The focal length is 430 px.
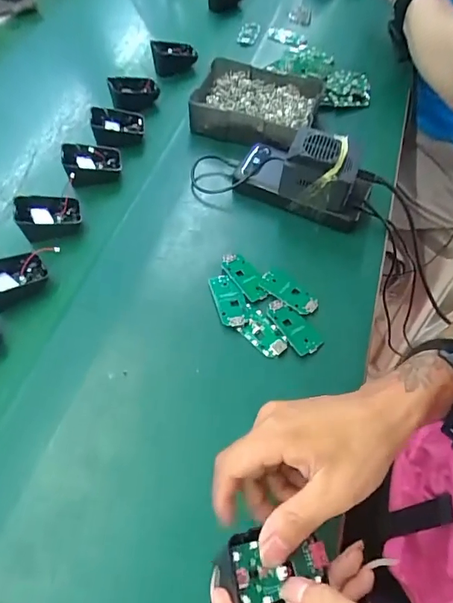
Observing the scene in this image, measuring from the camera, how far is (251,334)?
0.423 meters

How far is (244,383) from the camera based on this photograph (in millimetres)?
408

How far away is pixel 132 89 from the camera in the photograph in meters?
0.615

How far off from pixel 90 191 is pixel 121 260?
124 mm

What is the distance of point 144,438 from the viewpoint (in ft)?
1.269

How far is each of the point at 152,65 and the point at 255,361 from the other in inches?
20.00

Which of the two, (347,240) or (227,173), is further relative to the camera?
(227,173)

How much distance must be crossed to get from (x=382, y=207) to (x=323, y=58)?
339mm

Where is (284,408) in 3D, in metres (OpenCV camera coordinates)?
(0.039, 0.071, 0.284)

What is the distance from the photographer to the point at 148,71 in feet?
2.103

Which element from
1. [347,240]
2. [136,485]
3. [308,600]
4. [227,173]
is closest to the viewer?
[308,600]

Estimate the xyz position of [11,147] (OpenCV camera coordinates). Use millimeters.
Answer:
(-372, -268, 743)

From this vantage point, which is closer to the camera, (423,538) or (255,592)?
(255,592)

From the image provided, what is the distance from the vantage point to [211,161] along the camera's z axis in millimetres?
546

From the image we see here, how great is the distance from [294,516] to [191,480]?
0.508 feet

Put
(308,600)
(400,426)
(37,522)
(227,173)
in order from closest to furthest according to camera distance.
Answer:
(308,600), (400,426), (37,522), (227,173)

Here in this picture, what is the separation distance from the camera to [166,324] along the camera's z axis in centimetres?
42.3

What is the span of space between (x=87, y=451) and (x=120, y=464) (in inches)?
1.22

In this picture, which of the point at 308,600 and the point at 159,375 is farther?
the point at 159,375

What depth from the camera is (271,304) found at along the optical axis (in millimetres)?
440

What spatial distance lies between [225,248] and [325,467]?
28.0 cm

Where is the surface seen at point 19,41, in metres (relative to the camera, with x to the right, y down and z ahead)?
(-0.376, -0.473, 0.778)

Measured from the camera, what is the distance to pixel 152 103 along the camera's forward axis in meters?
0.635
